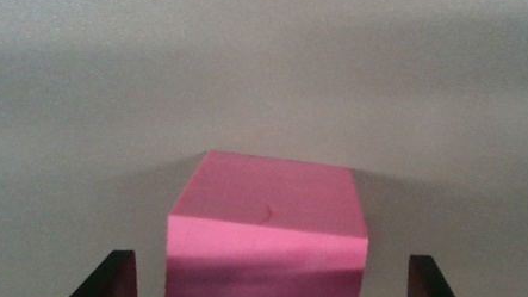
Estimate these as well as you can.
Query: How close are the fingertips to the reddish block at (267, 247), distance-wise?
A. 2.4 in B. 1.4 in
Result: B. 1.4 in
